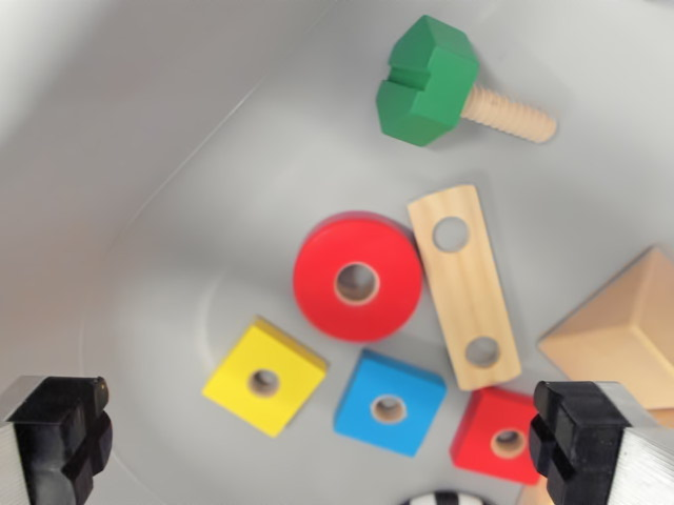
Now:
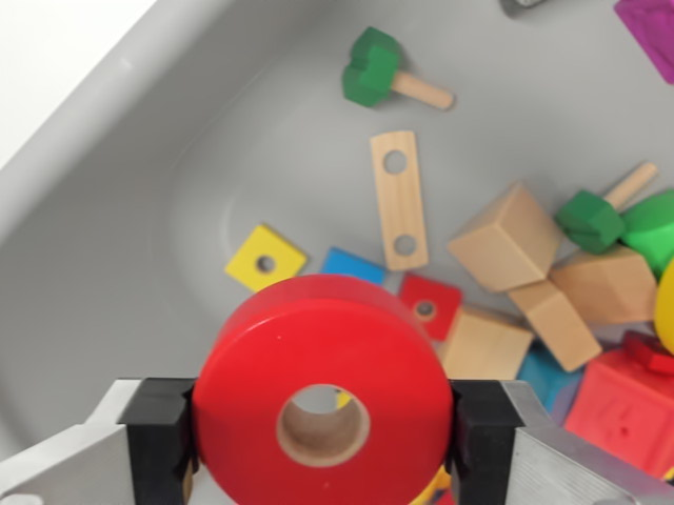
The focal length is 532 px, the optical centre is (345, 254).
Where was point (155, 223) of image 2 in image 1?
[90, 335]
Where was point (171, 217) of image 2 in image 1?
[117, 322]
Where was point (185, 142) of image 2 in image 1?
[129, 214]
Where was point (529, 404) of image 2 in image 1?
on the gripper
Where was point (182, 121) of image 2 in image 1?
[109, 189]
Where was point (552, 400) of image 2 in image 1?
out of view
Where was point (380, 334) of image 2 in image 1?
moved
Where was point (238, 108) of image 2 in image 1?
[214, 155]
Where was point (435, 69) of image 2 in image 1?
[525, 81]
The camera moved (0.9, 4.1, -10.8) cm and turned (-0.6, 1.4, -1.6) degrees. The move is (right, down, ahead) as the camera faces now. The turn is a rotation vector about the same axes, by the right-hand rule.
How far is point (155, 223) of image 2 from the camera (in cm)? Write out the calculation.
In image 1: (90, 335)
Lens distortion: small
Without the rotation = (90, 335) rotated by (0.6, -1.4, 1.6) degrees = (72, 323)
Parallax in y = 323 − 223 = 100 px
Pixels from centre = 323 − 254 = 69 px
Depth = (focal length × move down − pixels from centre × move ahead) ÷ parallax = (532 × 4.1 − 69 × (-10.8)) ÷ 100 = (2181.2 − (-745.2)) ÷ 100 = 2926.4 ÷ 100 = 29.3 cm
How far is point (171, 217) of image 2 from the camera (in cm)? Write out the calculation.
In image 1: (117, 322)
Lens distortion: small
Without the rotation = (117, 322) rotated by (0.6, -1.4, 1.6) degrees = (100, 310)
Parallax in y = 310 − 217 = 93 px
Pixels from centre = 310 − 254 = 56 px
Depth = (focal length × move down − pixels from centre × move ahead) ÷ parallax = (532 × 4.1 − 56 × (-10.8)) ÷ 93 = (2181.2 − (-604.8)) ÷ 93 = 2786 ÷ 93 = 30.0 cm
